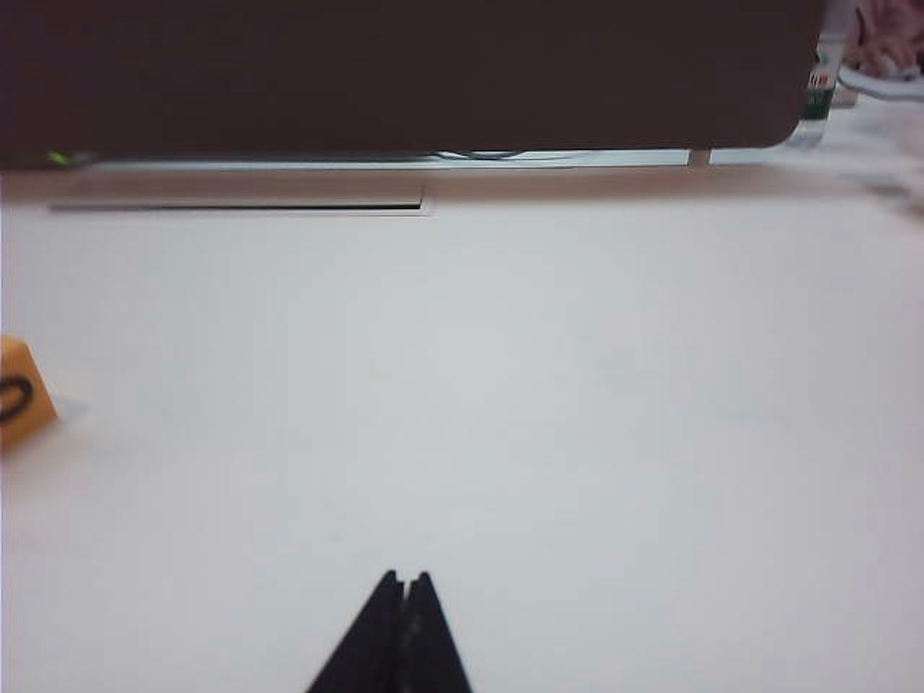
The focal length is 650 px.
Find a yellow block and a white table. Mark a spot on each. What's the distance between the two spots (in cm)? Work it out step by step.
Yellow block: pixel (19, 400), depth ~ 35.0 cm
White table: pixel (578, 406), depth ~ 36.9 cm
Gap across the image ~ 30.0 cm
Depth gap = 36.9 - 35.0 = 1.9 cm
Straight-line distance = sqrt(gap across the image**2 + depth gap**2) = sqrt(30.0**2 + 1.9**2) = 30.1 cm
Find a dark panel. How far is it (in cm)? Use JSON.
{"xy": [403, 71], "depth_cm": 68.4}
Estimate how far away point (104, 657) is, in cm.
24.6
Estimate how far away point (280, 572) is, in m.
0.278
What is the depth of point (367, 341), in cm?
43.4
